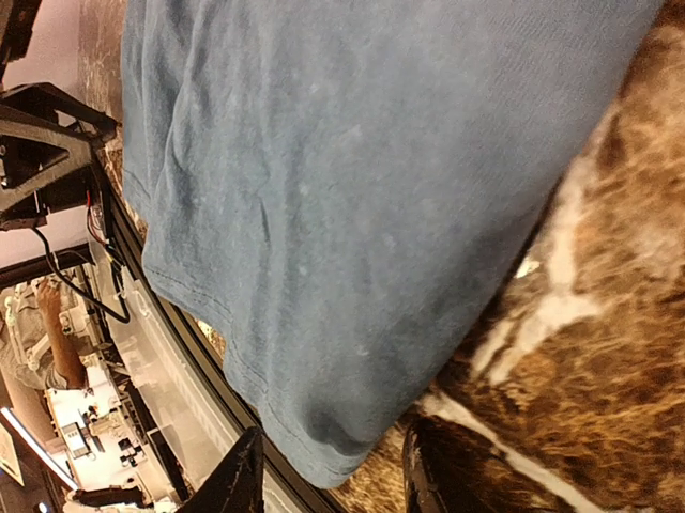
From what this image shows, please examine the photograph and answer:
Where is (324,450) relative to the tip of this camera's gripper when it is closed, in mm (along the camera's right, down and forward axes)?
(-3, 10, 12)

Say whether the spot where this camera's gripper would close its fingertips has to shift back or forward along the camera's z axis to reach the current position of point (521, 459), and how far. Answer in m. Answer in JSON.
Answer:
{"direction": "back", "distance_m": 0.025}

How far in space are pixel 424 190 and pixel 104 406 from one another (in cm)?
369.2

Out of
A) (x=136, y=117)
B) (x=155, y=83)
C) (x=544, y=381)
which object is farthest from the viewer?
(x=136, y=117)

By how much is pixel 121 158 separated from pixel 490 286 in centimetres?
29.1

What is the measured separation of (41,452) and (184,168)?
13.807 feet

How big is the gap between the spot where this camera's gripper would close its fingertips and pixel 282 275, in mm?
50

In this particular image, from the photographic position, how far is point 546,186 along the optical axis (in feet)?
0.161

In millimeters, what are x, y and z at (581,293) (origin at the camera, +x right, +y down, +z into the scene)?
(43, 6, 53)

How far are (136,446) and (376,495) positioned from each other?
3.506 m

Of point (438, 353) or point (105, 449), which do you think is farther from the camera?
point (105, 449)

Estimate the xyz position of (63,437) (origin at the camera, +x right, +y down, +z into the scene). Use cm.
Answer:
(-242.3, 162.5, 240.5)

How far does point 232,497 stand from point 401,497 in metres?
0.071

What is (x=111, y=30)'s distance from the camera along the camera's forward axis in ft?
0.737

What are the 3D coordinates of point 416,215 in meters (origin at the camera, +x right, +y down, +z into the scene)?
(0.015, -0.007, 0.063)

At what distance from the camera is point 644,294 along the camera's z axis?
4.4 centimetres

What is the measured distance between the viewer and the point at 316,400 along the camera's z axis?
0.100 meters

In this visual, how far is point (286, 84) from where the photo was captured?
8.5 cm

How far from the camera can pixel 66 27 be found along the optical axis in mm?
381

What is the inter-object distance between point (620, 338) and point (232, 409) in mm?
202

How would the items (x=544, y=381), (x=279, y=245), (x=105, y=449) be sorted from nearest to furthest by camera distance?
(x=544, y=381)
(x=279, y=245)
(x=105, y=449)

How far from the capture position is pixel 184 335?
0.231 metres

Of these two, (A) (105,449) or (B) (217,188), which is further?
(A) (105,449)

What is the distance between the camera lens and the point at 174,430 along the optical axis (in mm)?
419

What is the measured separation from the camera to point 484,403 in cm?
7.3

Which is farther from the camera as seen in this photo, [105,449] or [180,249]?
[105,449]

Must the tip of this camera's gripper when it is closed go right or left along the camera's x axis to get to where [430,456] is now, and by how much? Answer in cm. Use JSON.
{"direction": "right", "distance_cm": 2.2}
